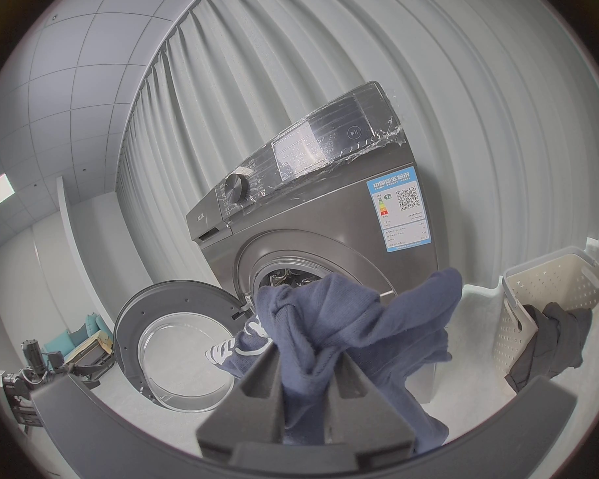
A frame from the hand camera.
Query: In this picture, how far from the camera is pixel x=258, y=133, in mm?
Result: about 846 mm
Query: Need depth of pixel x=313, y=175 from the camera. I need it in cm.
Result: about 24.5 cm
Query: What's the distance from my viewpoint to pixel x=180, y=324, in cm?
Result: about 37.5 cm
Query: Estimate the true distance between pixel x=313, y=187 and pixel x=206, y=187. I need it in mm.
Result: about 1142 mm
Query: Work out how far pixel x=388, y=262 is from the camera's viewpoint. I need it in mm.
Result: about 246 mm
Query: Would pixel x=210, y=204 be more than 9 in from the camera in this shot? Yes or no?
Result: yes
